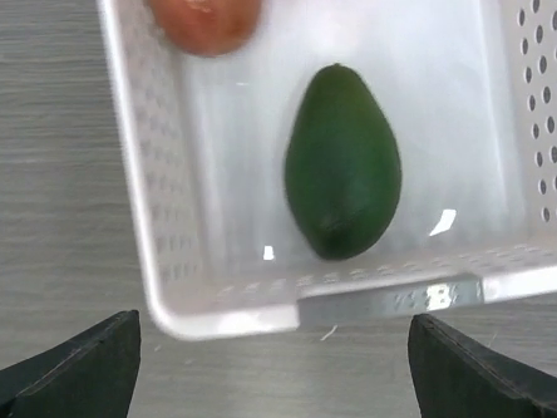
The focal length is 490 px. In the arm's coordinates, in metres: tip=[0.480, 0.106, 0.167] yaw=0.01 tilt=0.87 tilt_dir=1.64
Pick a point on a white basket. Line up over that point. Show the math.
White basket: pixel (225, 321)
Going straight down, the gripper lands at: (284, 304)
Offset right in the image ≈ -0.025 m
Offset up in the image ≈ -0.008 m
Image right, in the arm's axes = (cos(yaw), sin(yaw)) = (cos(0.01), sin(0.01)) = (1.000, 0.010)
Image up, in the arm's axes = (-sin(yaw), cos(yaw)) = (-0.010, 1.000)
Move = offset right × image right + offset up × image up = -0.025 × (1.000, 0.010) + (-0.008) × (-0.010, 1.000) = (-0.025, -0.008) m
Target = tip + move = (0.480, 0.106) + (-0.025, -0.008) = (0.455, 0.098) m
Distance to move = √((-0.025)² + (-0.008)²) = 0.026 m
Lined up before moving (within 0.02 m)? 0.026 ≥ 0.02, so no
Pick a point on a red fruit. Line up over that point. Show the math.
Red fruit: pixel (205, 0)
Going straight down, the gripper lands at: (284, 304)
Offset right in the image ≈ -0.040 m
Offset up in the image ≈ 0.145 m
Image right, in the arm's axes = (cos(yaw), sin(yaw)) = (cos(0.01), sin(0.01)) = (1.000, 0.010)
Image up, in the arm's axes = (-sin(yaw), cos(yaw)) = (-0.010, 1.000)
Move = offset right × image right + offset up × image up = -0.040 × (1.000, 0.010) + 0.145 × (-0.010, 1.000) = (-0.041, 0.145) m
Target = tip + move = (0.480, 0.106) + (-0.041, 0.145) = (0.439, 0.251) m
Distance to move = √((-0.041)² + 0.145²) = 0.151 m
Lined up before moving (within 0.02 m)? 0.151 ≥ 0.02, so no
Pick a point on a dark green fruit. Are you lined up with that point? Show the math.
Dark green fruit: pixel (343, 177)
Going straight down, the gripper lands at: (284, 304)
Offset right in the image ≈ 0.027 m
Offset up in the image ≈ 0.058 m
Image right, in the arm's axes = (cos(yaw), sin(yaw)) = (cos(0.01), sin(0.01)) = (1.000, 0.010)
Image up, in the arm's axes = (-sin(yaw), cos(yaw)) = (-0.010, 1.000)
Move = offset right × image right + offset up × image up = 0.027 × (1.000, 0.010) + 0.058 × (-0.010, 1.000) = (0.026, 0.058) m
Target = tip + move = (0.480, 0.106) + (0.026, 0.058) = (0.506, 0.164) m
Distance to move = √(0.026² + 0.058²) = 0.064 m
Lined up (within 0.02 m)? 0.064 ≥ 0.02, so no
